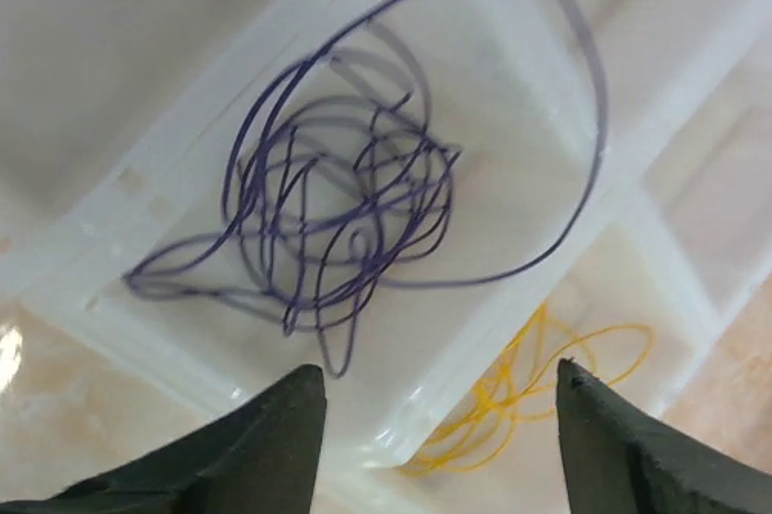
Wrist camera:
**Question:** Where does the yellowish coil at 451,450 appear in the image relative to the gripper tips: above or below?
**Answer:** below

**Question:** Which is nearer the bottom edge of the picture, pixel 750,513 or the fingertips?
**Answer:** pixel 750,513

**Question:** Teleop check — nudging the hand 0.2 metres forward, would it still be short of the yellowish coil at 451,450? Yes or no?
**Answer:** no

